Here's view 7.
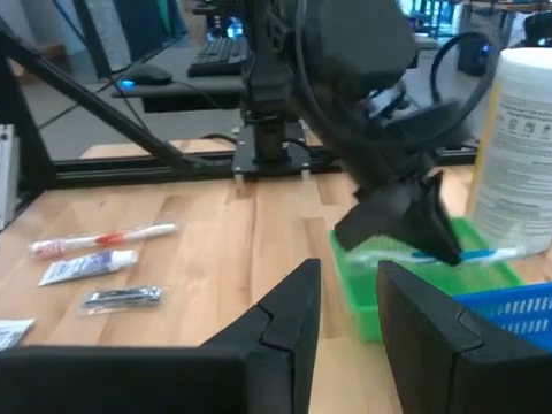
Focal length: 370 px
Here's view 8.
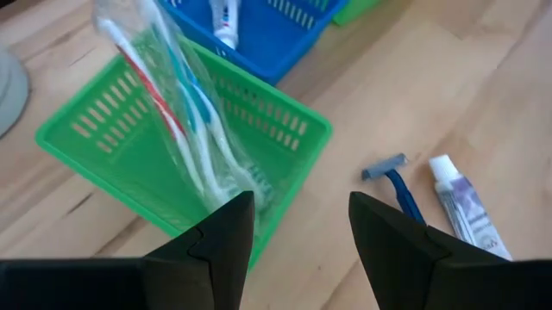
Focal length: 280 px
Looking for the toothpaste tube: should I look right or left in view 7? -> left
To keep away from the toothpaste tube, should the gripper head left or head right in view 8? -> left
